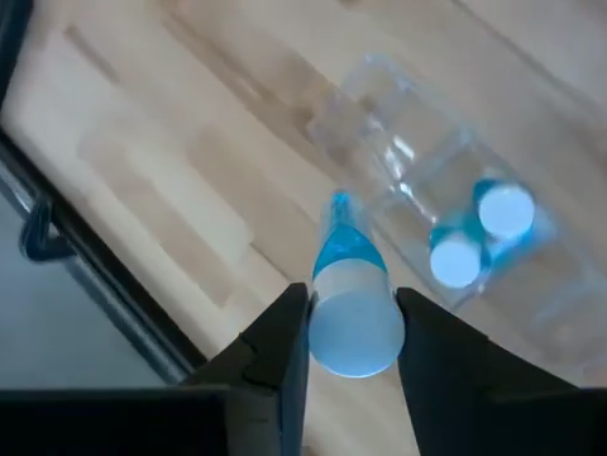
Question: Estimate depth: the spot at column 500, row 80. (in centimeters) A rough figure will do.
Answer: 25

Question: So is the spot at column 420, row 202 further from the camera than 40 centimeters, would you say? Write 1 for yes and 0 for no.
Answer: 0

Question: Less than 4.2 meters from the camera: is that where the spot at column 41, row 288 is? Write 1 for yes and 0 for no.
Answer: 1

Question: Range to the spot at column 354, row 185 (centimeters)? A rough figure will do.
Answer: 31

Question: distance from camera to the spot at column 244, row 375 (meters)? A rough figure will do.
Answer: 0.06

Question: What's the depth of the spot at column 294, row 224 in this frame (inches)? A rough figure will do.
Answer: 13

